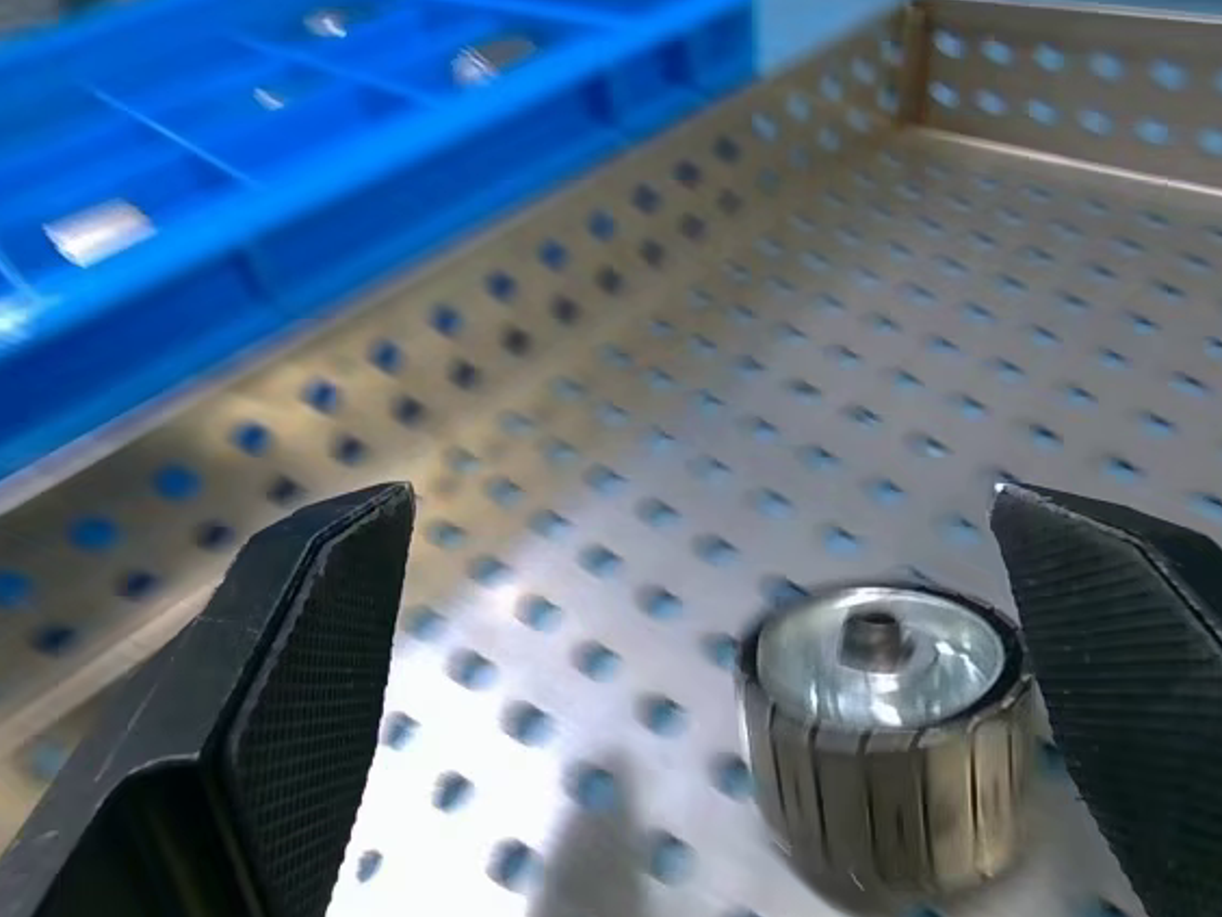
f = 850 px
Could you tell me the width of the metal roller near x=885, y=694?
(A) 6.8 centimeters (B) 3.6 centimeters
B

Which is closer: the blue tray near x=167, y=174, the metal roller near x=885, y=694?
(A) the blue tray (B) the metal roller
B

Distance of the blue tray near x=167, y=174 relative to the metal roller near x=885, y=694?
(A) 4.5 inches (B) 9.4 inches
B

